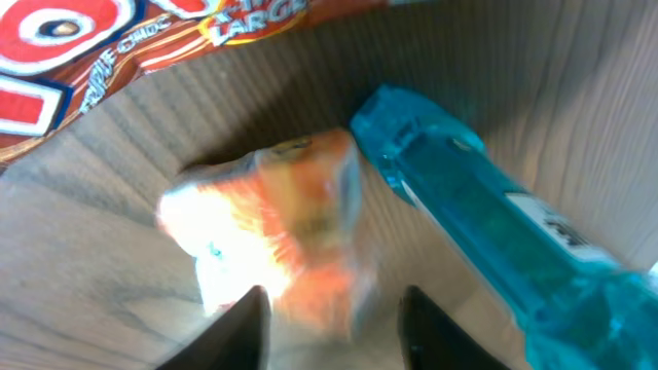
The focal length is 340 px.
What's nearer the fingertips, the snack bag at (243,198) or the red plastic snack packet at (80,46)? Tell me briefly. Answer: Should be the snack bag.
